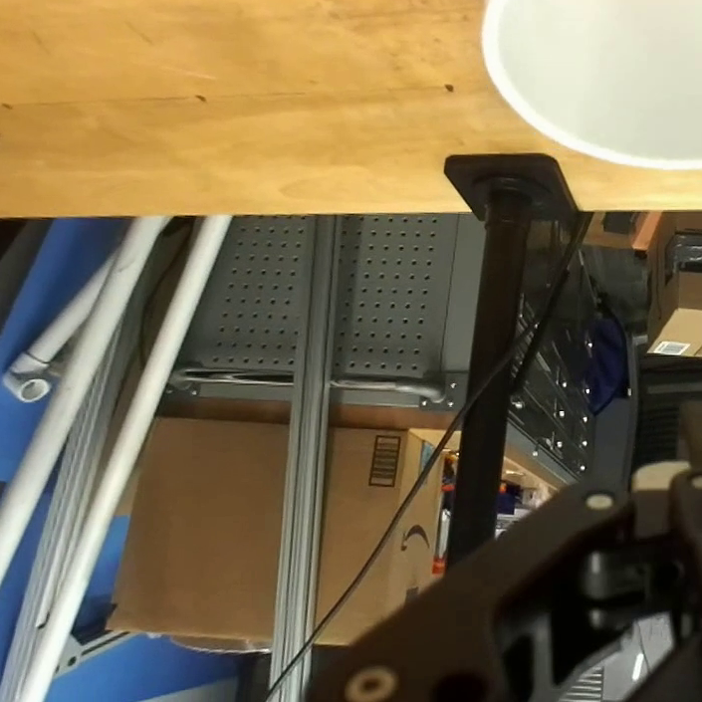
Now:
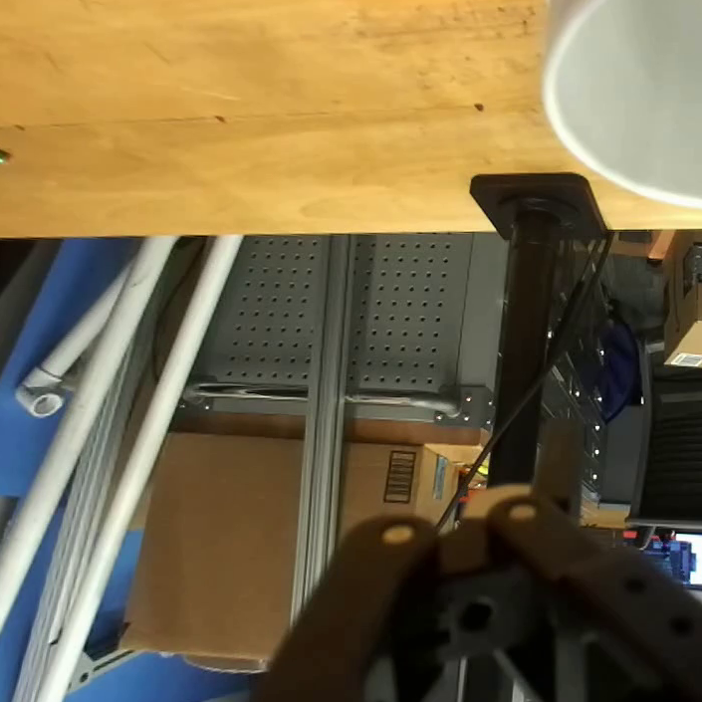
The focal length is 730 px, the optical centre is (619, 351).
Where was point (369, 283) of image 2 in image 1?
[355, 270]
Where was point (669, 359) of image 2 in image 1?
[652, 348]
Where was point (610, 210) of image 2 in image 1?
[580, 190]
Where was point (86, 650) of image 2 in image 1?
[73, 634]
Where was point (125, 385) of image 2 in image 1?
[112, 371]
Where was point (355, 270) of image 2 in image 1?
[341, 258]
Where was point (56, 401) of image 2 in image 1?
[43, 386]
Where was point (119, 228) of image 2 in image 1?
[107, 208]
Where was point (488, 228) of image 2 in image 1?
[463, 209]
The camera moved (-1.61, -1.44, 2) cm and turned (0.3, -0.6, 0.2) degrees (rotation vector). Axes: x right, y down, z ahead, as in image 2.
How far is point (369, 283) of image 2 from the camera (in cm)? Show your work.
In image 1: (355, 270)
Lens distortion: small
Corrected for the turn = (355, 270) rotated by (-0.3, 0.6, -0.2) degrees = (363, 275)
Disparity in y = 275 - 283 = -8 px, too small to triangulate
Estimated depth: about 116.3 cm
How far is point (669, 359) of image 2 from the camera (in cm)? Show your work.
In image 1: (652, 348)
Lens distortion: small
Corrected for the turn = (652, 348) rotated by (-0.3, 0.6, -0.2) degrees = (660, 352)
Disparity in x = 660 - 669 = -9 px, too small to triangulate
Estimated depth: about 130.7 cm
